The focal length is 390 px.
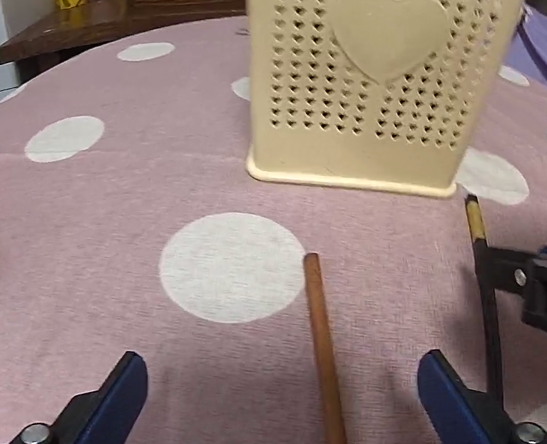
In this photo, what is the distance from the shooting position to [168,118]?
28.7 cm

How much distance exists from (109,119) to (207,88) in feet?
0.301

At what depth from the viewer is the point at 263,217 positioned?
0.207 m

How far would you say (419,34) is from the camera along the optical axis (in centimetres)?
15.8

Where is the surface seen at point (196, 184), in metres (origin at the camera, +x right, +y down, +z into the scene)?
(-0.045, -0.022, 0.225)

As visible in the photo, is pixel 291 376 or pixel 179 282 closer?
pixel 291 376

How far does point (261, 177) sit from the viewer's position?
0.747ft

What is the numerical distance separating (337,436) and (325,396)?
1.6cm

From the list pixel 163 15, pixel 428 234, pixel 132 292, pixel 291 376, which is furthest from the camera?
pixel 163 15

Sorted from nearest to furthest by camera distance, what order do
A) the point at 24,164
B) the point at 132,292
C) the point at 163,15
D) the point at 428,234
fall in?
the point at 132,292, the point at 428,234, the point at 24,164, the point at 163,15

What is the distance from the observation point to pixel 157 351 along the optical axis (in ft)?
0.480

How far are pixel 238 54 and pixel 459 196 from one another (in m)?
0.289

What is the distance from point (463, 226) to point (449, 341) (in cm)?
8.3

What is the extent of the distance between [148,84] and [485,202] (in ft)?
1.005

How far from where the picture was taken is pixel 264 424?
0.126 metres

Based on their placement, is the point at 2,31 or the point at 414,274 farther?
the point at 2,31

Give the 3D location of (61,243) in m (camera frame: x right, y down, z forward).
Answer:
(-0.116, 0.010, 0.188)

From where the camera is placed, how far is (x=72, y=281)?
17.0 cm

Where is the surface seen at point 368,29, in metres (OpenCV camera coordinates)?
(0.043, -0.090, 0.160)

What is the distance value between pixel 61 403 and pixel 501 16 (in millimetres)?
260

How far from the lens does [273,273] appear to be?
0.178 meters

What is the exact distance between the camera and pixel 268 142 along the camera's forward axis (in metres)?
0.215

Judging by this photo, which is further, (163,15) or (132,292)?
(163,15)
